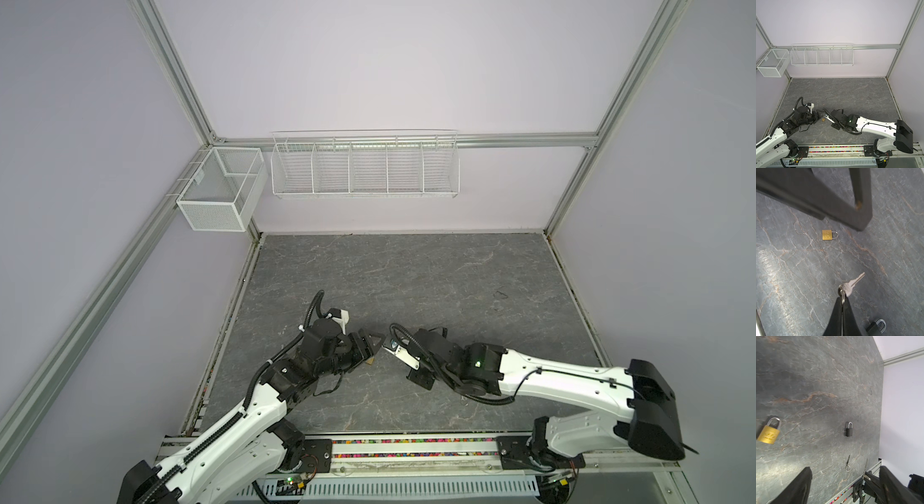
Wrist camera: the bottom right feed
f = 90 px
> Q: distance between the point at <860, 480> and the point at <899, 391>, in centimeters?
62.2 cm or so.
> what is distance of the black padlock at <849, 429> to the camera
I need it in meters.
0.348 m.
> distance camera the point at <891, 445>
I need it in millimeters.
Approximately 679 mm.
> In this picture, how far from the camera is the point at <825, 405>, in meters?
It's about 0.268 m away.
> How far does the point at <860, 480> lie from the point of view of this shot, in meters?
Depth: 0.448 m.
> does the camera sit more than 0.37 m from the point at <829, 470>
no
